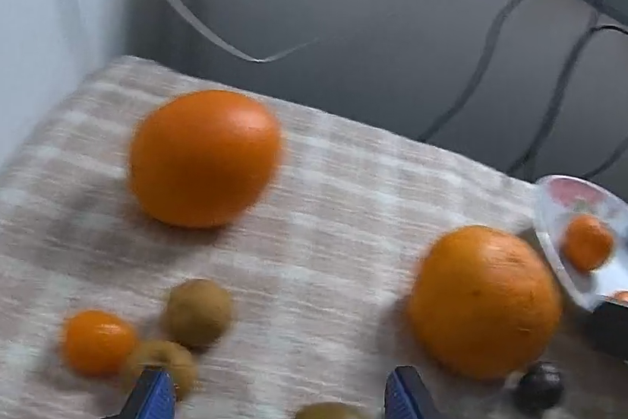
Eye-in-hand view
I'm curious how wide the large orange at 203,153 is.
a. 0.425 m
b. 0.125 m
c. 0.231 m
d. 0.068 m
d
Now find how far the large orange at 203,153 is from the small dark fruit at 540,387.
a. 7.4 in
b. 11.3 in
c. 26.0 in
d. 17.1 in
a
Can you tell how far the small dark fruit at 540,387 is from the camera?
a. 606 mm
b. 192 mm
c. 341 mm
b
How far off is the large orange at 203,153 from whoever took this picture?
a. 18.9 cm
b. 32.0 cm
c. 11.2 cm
a
